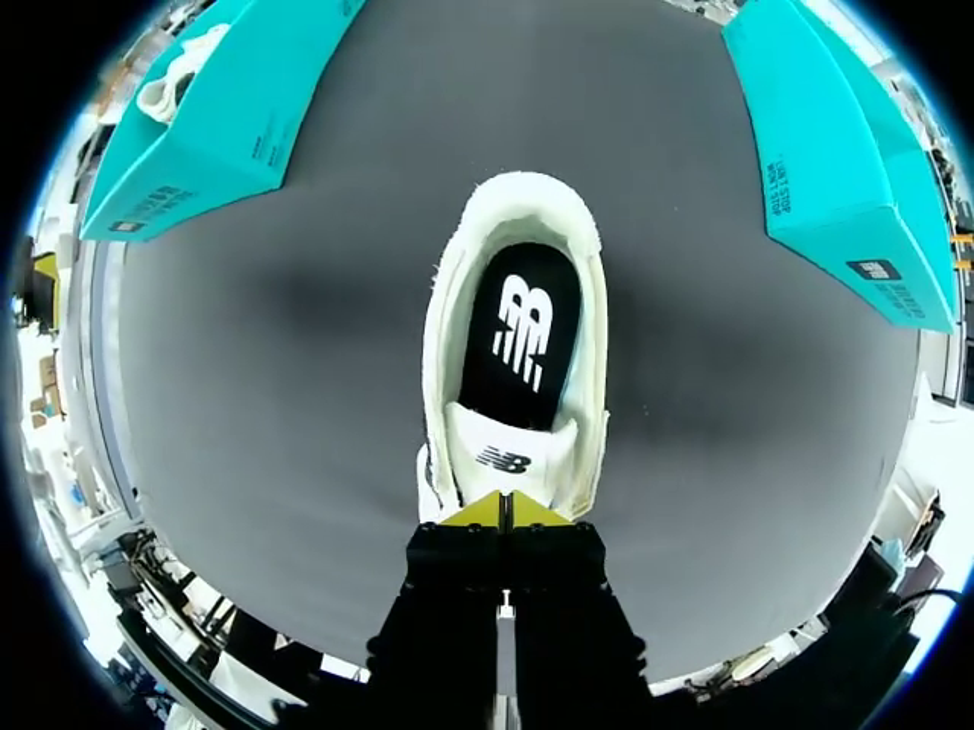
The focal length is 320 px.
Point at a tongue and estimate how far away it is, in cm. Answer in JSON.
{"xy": [502, 457], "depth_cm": 11.7}
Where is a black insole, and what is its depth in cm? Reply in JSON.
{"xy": [525, 312], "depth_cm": 16.7}
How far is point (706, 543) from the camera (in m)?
0.244
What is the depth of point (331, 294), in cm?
20.9
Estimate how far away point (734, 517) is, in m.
0.239
